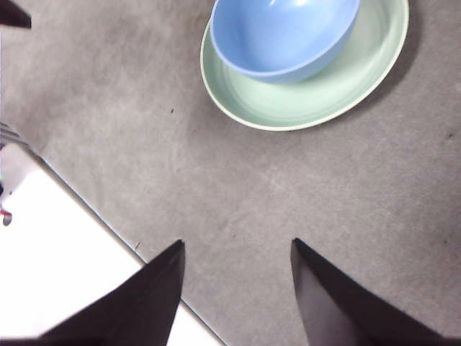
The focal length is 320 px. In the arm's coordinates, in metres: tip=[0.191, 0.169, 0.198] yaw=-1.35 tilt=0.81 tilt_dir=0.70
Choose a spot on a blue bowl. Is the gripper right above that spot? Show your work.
Blue bowl: pixel (276, 41)
Where the gripper would land: (327, 269)
Offset right in the image ≈ -0.030 m
Offset up in the image ≈ 0.224 m
Image right, in the arm's axes = (cos(yaw), sin(yaw)) = (cos(-1.35), sin(-1.35)) = (0.219, -0.976)
Image up, in the arm's axes = (-sin(yaw), cos(yaw)) = (0.976, 0.219)
Move = offset right × image right + offset up × image up = -0.030 × (0.219, -0.976) + 0.224 × (0.976, 0.219) = (0.212, 0.078) m
New position = tip + move = (0.191, 0.169) + (0.212, 0.078) = (0.403, 0.247) m
Length of the move = √(0.212² + 0.078²) = 0.226 m
Lined up (within 0.02 m)? 0.226 ≥ 0.02, so no
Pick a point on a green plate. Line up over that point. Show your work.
Green plate: pixel (272, 107)
Where the gripper would land: (327, 269)
Offset right in the image ≈ -0.039 m
Offset up in the image ≈ 0.155 m
Image right, in the arm's axes = (cos(yaw), sin(yaw)) = (cos(-1.35), sin(-1.35)) = (0.219, -0.976)
Image up, in the arm's axes = (-sin(yaw), cos(yaw)) = (0.976, 0.219)
Move = offset right × image right + offset up × image up = -0.039 × (0.219, -0.976) + 0.155 × (0.976, 0.219) = (0.143, 0.072) m
New position = tip + move = (0.191, 0.169) + (0.143, 0.072) = (0.334, 0.241) m
Length of the move = √(0.143² + 0.072²) = 0.160 m
Already lined up (within 0.02 m)? 0.160 ≥ 0.02, so no
